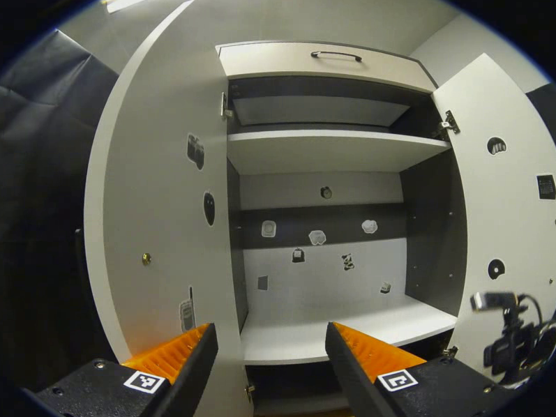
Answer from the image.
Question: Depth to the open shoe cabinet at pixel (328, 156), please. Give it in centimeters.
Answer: Close to 47.8 cm.

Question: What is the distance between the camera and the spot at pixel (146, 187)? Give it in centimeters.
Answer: It's roughly 11.7 cm from the lens.

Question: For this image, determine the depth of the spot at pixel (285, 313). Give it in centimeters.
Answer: Its depth is about 55.0 cm.

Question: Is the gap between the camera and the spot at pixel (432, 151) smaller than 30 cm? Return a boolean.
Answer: false

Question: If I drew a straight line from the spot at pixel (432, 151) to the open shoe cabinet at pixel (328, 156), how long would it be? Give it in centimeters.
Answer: Estimated: 25.2 cm.

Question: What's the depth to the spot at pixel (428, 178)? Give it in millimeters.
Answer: Around 468 mm.

